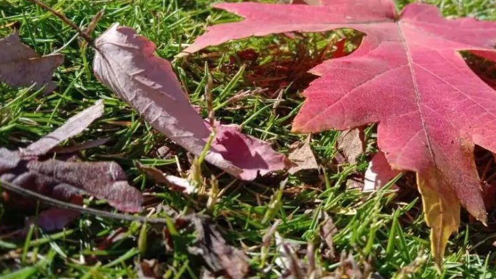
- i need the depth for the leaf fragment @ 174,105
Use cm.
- 16.8 centimeters
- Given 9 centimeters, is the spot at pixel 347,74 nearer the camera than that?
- No
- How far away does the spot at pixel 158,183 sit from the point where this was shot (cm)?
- 16.4 centimeters
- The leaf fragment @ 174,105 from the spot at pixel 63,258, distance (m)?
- 0.039 meters
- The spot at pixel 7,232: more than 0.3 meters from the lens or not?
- No
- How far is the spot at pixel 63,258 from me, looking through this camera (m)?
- 0.146 meters
